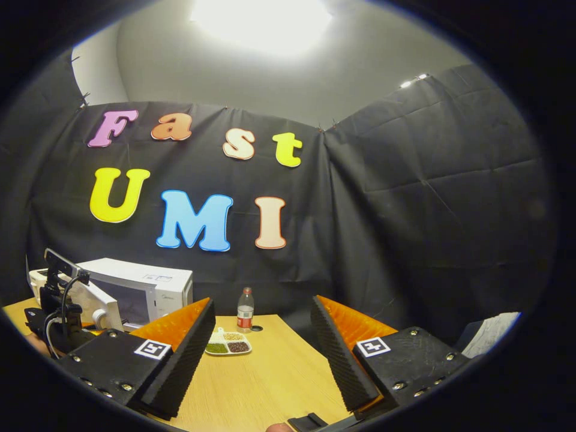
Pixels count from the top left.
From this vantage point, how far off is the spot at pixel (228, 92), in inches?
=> 56.3 inches.
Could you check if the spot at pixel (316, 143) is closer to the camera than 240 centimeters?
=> Yes.
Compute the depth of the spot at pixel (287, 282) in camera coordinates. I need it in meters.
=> 0.957 meters.
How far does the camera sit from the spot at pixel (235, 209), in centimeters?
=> 92.6 centimeters.
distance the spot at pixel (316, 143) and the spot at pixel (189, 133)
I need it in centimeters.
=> 80.2 centimeters.
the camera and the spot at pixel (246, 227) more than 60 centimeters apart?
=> Yes.
